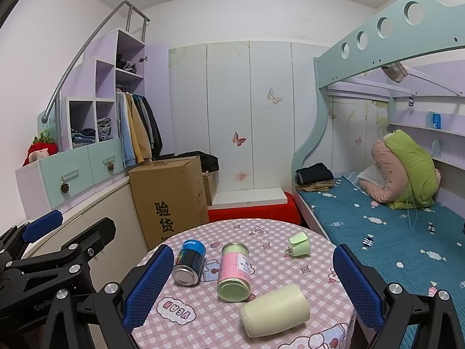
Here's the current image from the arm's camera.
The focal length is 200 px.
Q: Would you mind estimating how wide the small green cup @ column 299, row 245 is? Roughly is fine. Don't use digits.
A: five centimetres
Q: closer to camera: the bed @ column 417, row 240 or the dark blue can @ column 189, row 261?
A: the dark blue can
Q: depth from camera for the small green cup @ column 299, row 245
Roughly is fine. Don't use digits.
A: forty-eight centimetres
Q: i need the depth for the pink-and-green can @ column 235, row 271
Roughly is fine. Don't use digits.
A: thirty-seven centimetres
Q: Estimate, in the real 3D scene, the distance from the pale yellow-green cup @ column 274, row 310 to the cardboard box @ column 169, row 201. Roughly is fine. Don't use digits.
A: one hundred eleven centimetres
